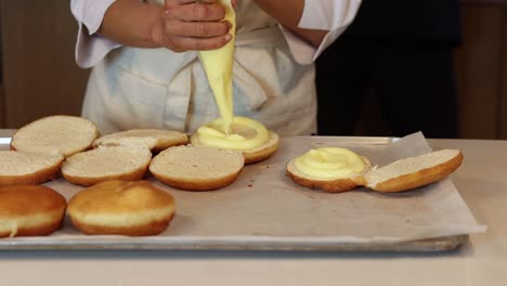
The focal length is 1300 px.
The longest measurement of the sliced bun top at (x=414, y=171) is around 0.10 meters.
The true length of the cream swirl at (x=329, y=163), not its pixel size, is 0.07 meters.
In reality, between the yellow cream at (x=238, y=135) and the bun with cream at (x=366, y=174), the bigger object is the bun with cream.
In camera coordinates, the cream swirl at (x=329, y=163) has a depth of 1.40 meters.
